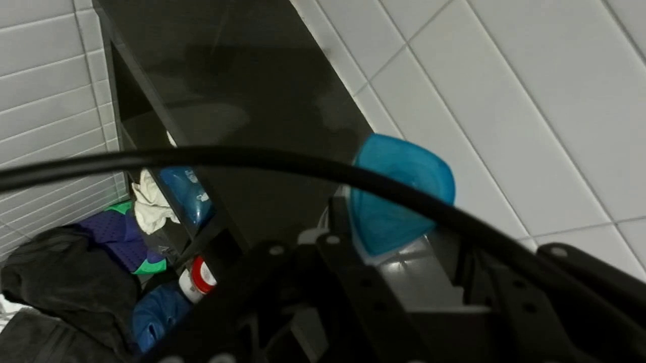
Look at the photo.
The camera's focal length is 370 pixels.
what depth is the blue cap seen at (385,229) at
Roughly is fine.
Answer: 15 cm
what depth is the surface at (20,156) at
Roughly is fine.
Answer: 58 cm
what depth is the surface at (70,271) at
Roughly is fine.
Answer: 104 cm
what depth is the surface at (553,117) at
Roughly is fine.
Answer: 30 cm
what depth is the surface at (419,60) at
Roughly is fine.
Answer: 37 cm
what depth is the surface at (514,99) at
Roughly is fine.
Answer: 32 cm
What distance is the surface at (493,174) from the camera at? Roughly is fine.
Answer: 37 cm
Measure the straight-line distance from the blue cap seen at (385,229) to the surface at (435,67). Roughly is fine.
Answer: 26 cm
